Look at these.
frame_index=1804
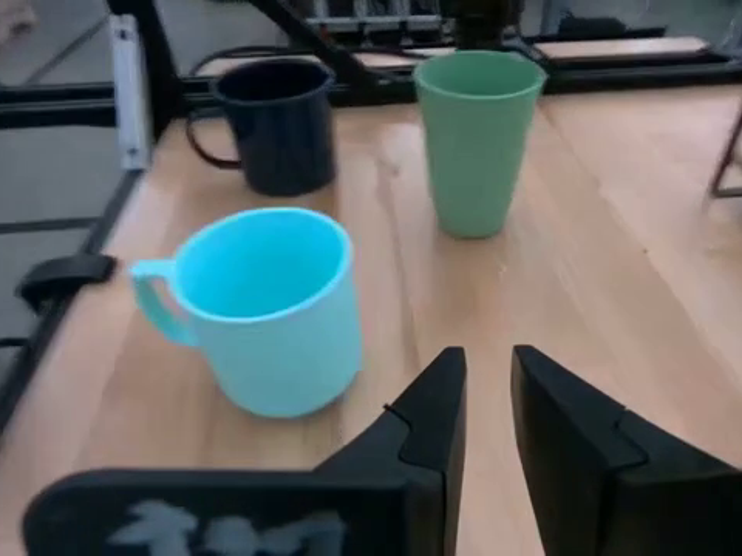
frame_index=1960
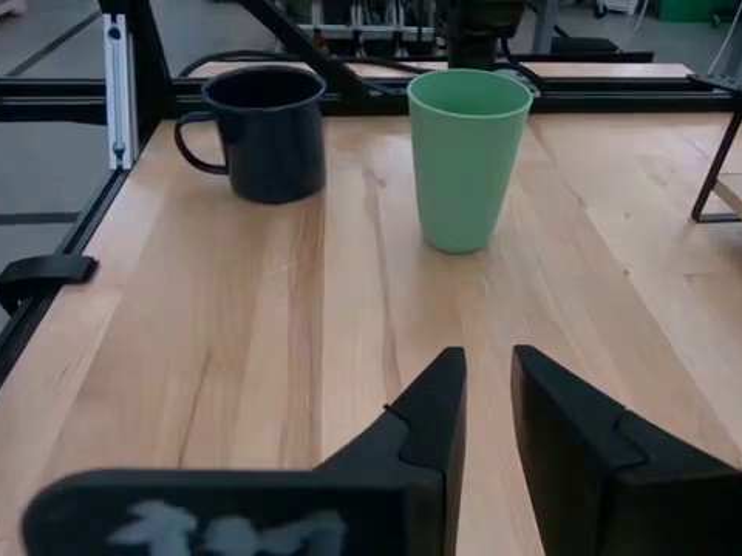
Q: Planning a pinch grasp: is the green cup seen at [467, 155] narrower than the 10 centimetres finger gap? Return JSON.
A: {"value": true}
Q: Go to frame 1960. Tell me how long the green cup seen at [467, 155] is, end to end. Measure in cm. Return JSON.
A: {"value_cm": 13.6}
